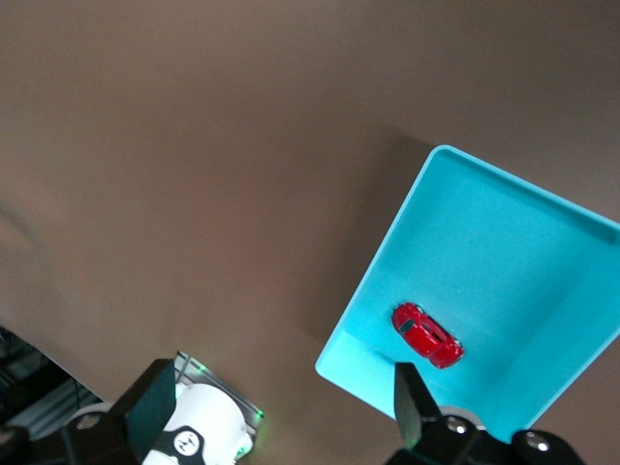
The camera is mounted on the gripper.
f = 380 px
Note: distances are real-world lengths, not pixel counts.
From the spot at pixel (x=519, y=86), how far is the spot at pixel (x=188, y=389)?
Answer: 66.0cm
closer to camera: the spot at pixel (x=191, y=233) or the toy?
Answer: the toy
